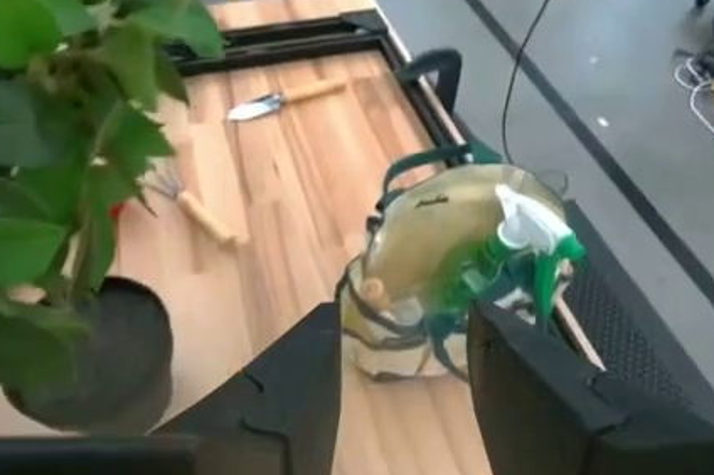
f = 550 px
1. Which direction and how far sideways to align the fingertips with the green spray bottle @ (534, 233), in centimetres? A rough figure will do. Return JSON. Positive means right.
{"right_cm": 12}
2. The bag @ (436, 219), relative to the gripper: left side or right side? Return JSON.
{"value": "right"}
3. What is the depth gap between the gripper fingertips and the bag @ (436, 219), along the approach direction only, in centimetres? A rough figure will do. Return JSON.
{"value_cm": 37}
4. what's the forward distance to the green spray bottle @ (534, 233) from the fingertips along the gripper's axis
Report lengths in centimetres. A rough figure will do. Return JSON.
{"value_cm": 29}
